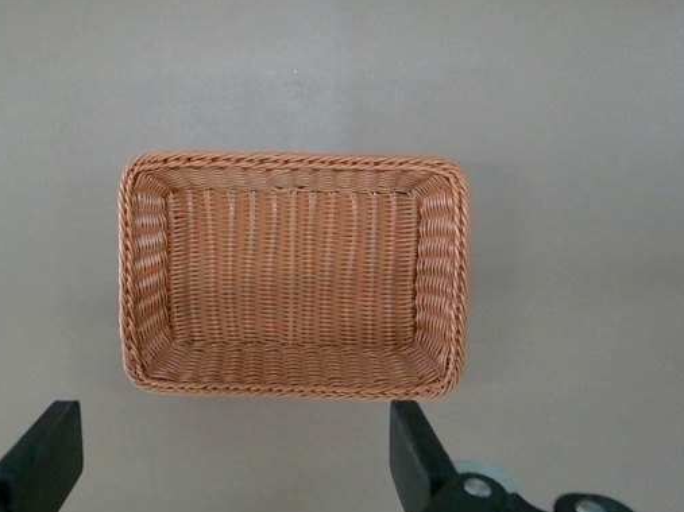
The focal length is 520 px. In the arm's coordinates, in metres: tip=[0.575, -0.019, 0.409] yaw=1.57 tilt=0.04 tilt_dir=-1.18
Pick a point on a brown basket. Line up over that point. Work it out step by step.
Brown basket: pixel (282, 275)
Going straight down, the gripper lands at: (274, 233)
Offset right in the picture: about 0.008 m
Offset up in the picture: about -0.046 m
Picture right, in the arm's axes = (cos(yaw), sin(yaw)) = (cos(1.57), sin(1.57)) = (0.001, 1.000)
Picture up, in the arm's axes = (-sin(yaw), cos(yaw)) = (-1.000, 0.001)
Move = offset right * picture right + offset up * picture up = 0.008 * (0.001, 1.000) + (-0.046) * (-1.000, 0.001) = (0.046, 0.008) m
Target = tip + move = (0.575, -0.019) + (0.046, 0.008) = (0.621, -0.011) m
Distance to move = sqrt(0.046^2 + 0.008^2) = 0.047 m
Lined up already (within 0.02 m)? 0.047 >= 0.02, so no
